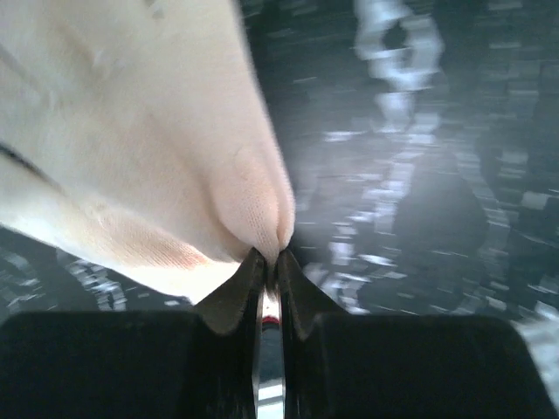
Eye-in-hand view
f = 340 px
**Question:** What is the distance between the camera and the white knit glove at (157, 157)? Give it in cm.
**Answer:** Around 13.0 cm.

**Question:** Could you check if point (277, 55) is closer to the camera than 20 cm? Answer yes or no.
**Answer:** Yes.

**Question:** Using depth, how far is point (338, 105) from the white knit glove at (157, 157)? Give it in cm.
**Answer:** Around 7.5 cm.

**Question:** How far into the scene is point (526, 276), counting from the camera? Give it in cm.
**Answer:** Around 19.3 cm.

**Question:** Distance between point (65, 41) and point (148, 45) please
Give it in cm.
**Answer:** Around 2.6 cm.

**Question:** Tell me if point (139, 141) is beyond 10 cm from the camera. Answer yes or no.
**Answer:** Yes.

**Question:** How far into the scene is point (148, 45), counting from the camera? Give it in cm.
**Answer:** Around 11.5 cm.

